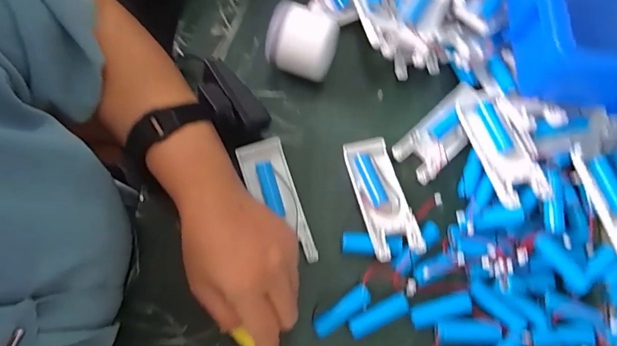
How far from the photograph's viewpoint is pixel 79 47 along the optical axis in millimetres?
294

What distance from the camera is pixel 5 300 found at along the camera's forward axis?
224mm

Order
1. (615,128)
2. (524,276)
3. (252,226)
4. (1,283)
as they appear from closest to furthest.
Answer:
(1,283)
(252,226)
(524,276)
(615,128)

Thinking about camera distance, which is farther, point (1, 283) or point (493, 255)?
point (493, 255)

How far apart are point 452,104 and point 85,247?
0.33m

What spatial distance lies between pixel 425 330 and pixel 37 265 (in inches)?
10.85

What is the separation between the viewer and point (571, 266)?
1.050 ft

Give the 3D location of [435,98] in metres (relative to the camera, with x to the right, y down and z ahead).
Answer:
(0.128, -0.075, 0.399)

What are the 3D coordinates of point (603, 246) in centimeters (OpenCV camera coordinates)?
(24.9, 6.3, 33.7)

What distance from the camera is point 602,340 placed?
0.32 m

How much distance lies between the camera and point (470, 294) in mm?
327

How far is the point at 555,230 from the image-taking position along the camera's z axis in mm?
321

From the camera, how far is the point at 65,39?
286 millimetres

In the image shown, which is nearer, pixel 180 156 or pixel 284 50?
pixel 180 156

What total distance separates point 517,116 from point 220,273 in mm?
278

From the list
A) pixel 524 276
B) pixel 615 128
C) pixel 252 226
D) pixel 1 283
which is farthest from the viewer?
pixel 615 128

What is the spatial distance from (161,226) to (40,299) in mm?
110

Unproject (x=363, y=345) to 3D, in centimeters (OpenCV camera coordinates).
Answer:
(4.4, 13.6, 31.4)

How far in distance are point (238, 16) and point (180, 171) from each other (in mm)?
203

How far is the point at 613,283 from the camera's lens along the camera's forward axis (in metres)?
0.33

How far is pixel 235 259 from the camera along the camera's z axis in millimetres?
273

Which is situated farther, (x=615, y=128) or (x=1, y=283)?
(x=615, y=128)

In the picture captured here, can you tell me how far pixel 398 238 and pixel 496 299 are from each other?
91mm
